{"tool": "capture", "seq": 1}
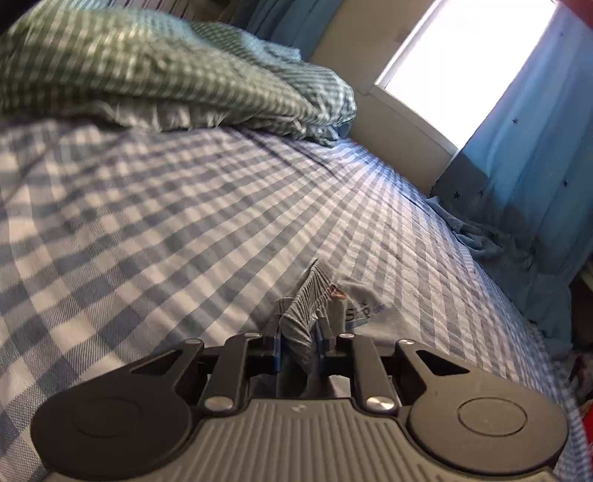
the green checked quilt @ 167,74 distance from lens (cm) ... 27.7
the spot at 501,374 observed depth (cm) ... 33.8
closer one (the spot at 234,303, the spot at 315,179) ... spot at 234,303
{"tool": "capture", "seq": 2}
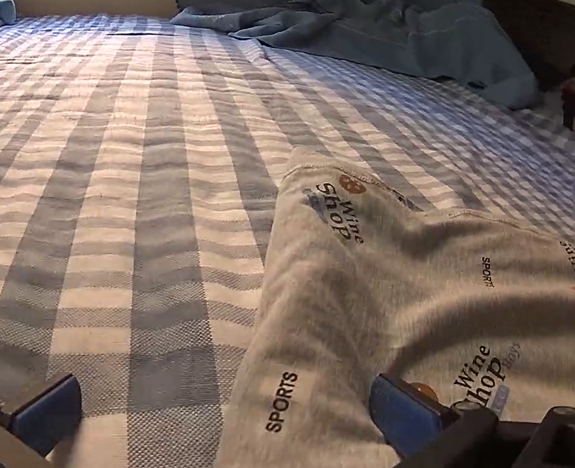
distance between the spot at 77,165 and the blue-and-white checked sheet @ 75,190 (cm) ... 3.7
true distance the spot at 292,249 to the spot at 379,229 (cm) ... 6.1
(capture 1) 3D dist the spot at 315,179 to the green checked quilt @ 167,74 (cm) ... 31.0
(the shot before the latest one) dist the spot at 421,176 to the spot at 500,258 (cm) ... 50.6
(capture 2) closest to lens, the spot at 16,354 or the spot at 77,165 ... spot at 16,354
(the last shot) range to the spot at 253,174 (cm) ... 31.2
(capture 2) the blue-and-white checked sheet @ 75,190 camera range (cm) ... 25.3
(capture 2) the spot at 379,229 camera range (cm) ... 24.0
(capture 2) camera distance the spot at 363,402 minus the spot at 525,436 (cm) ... 6.6
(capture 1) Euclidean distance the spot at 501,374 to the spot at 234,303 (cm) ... 44.3
